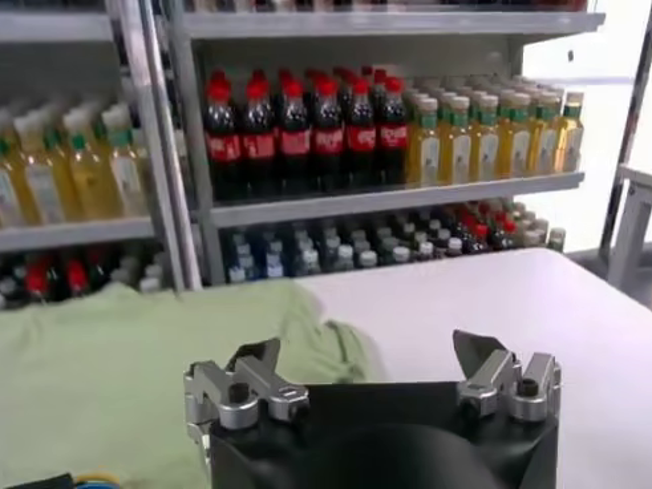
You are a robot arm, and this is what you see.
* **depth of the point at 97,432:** 29.7 cm.
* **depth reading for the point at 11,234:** 85.2 cm.
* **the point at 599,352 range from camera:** 34.1 cm.
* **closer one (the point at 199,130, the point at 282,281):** The point at 282,281.
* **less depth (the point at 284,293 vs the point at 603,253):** The point at 284,293.
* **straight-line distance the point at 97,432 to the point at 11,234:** 71.6 cm.
